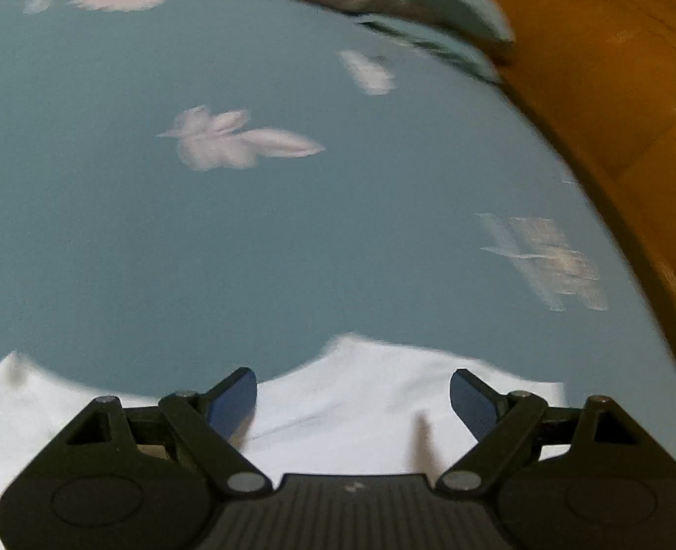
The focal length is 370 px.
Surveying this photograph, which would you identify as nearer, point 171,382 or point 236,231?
point 171,382

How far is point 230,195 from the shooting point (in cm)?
23.2

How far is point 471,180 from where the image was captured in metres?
0.406

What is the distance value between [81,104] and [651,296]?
2.829ft

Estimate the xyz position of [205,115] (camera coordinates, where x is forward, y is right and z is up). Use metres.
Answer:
(0.267, -0.109, 0.130)

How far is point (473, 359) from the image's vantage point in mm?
240

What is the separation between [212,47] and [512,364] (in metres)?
0.442

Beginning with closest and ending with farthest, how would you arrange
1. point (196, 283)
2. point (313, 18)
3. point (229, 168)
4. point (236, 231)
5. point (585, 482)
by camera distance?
point (585, 482) < point (196, 283) < point (236, 231) < point (229, 168) < point (313, 18)

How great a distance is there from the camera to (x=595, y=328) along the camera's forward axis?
36.2 cm

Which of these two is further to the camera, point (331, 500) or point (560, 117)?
point (560, 117)

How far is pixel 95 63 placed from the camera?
0.250m

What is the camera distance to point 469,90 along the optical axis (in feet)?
2.233

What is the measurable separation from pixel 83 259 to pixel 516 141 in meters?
0.706

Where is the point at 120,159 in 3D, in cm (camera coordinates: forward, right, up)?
(20.8, -14.8, 7.9)

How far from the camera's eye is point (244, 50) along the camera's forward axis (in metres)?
0.364

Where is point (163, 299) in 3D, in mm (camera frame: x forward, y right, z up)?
(174, -91, -12)

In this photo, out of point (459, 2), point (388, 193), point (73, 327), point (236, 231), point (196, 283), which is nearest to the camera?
point (73, 327)

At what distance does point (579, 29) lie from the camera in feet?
2.053

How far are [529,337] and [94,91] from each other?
1.429 ft

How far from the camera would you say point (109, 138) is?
0.701 ft

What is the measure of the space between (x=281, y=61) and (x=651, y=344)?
2.300 feet

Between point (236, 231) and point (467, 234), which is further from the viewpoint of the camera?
point (467, 234)

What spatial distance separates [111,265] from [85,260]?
1.7 centimetres
